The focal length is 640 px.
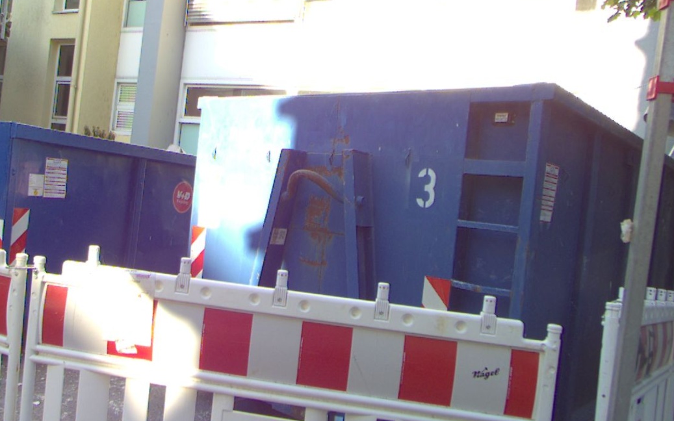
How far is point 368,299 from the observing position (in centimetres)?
367

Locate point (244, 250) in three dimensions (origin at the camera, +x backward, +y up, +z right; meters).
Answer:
(-4.23, -0.26, -0.62)

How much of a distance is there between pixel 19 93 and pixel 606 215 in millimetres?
11473

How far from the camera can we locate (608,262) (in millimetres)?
4649

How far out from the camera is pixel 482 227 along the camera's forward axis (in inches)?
134

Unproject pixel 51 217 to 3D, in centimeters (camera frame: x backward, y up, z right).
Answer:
(-456, -5, -214)

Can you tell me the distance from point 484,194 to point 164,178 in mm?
3164

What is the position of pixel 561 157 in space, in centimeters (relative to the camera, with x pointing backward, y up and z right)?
(-359, 27, 115)

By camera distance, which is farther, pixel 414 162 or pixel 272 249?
pixel 272 249

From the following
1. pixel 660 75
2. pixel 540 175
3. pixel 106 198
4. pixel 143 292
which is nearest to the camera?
pixel 660 75

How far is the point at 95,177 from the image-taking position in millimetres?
4922

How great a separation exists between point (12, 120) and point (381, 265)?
11.2 m

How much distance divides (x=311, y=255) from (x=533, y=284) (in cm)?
127

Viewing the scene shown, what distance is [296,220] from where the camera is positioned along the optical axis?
4.02 metres

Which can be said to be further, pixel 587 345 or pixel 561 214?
pixel 587 345

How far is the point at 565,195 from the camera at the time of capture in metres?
3.74

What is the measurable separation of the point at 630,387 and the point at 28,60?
11.6 meters

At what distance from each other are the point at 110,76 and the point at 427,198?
413 inches

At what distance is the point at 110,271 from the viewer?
5182mm

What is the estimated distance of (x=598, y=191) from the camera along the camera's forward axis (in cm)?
407

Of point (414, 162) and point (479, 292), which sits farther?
point (414, 162)

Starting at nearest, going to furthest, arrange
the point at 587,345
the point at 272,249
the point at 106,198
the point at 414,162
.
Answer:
the point at 414,162
the point at 272,249
the point at 587,345
the point at 106,198

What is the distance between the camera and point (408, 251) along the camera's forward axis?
11.7 feet
